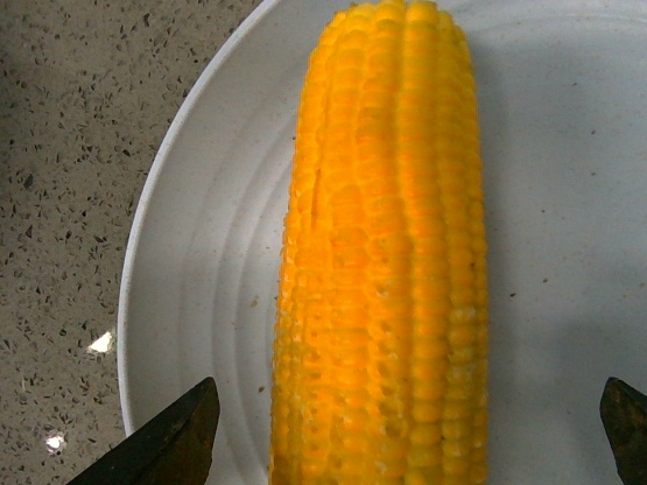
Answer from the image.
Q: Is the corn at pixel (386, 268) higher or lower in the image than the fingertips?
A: higher
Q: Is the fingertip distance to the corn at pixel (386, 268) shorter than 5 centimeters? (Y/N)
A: Y
